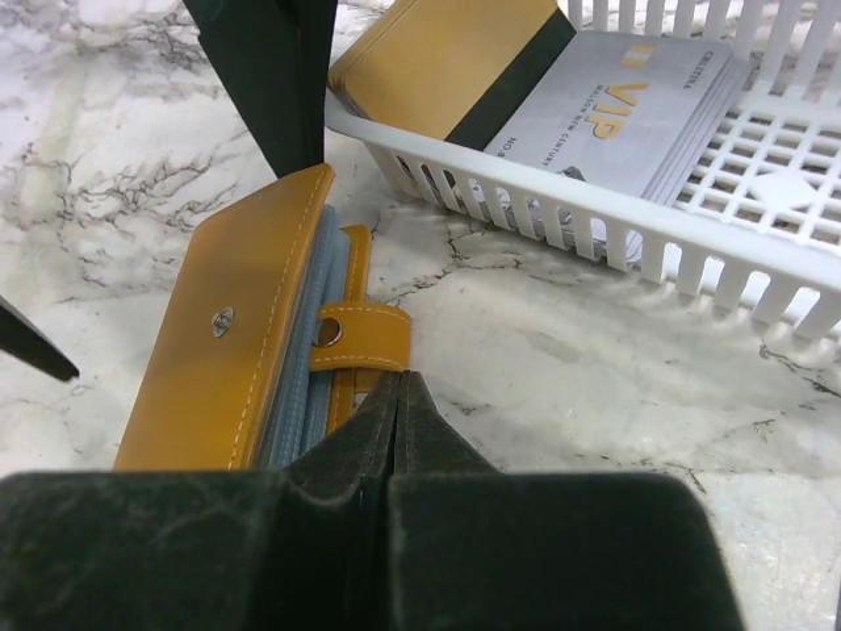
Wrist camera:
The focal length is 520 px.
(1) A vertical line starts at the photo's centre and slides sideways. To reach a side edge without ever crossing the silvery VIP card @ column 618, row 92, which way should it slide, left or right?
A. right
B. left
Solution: B
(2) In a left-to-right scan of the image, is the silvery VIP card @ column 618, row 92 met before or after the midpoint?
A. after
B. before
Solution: A
